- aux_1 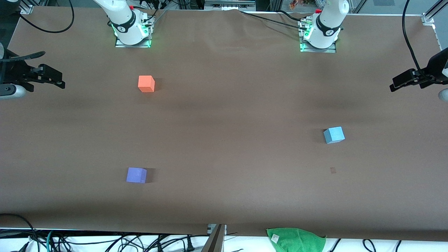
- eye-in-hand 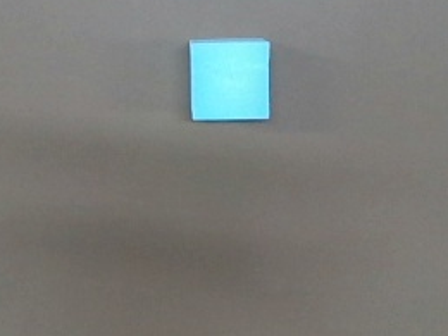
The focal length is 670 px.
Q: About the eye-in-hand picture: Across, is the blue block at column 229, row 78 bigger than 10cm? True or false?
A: false
